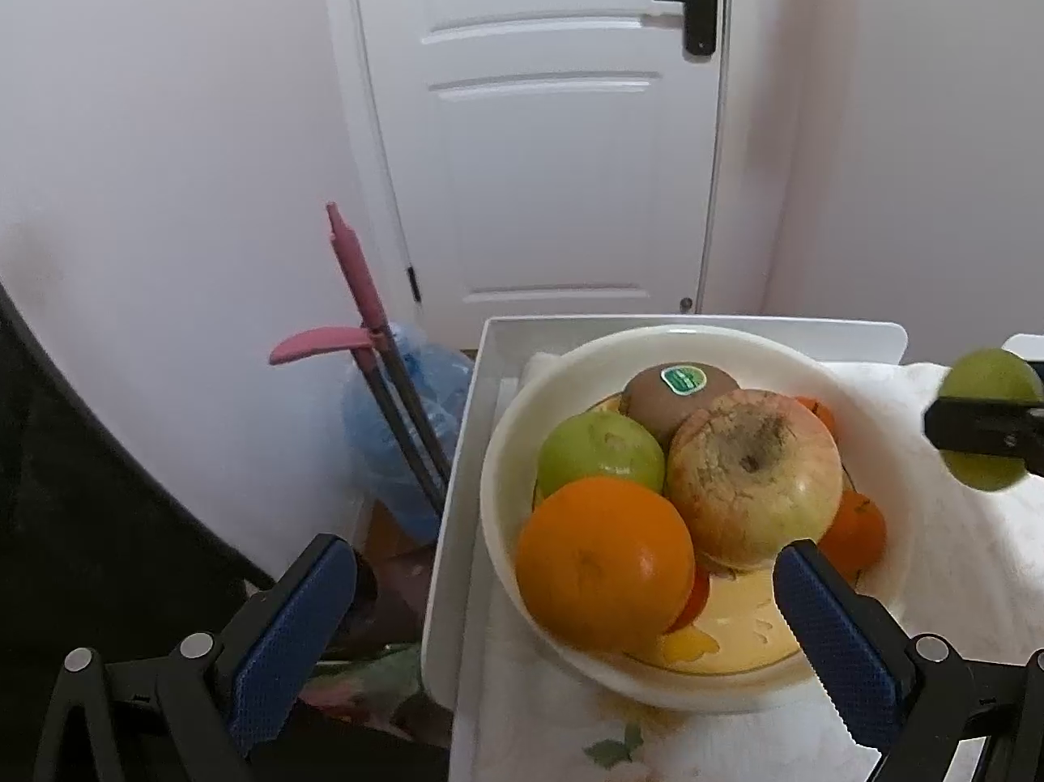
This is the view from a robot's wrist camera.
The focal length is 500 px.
1. Against the fruit bowl at <594, 372> as a reference, what is the depth of the large round orange at <603, 551> relative to the camera? Answer farther or closer.
Closer.
2. Is the large round orange at <603, 551> more than 10 cm in width? Yes or no?
No.
3. On the screen, to get to the fruit bowl at <594, 372>, which vertical direction does the large round orange at <603, 551> need to take?
Up.
